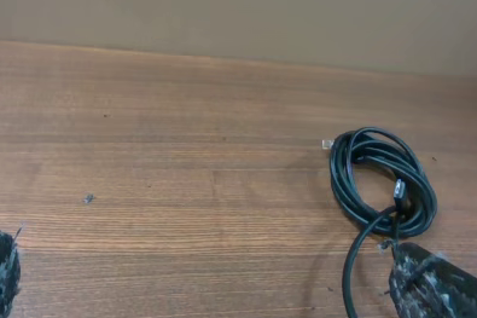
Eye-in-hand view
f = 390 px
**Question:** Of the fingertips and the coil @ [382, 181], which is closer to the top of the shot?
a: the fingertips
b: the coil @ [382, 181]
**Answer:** b

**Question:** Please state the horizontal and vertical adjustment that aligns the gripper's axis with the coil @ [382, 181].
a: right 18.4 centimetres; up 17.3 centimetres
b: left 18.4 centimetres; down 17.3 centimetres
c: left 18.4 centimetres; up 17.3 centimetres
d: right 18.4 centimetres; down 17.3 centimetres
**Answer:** d

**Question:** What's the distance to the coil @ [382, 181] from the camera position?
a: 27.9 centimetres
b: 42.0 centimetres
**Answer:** b

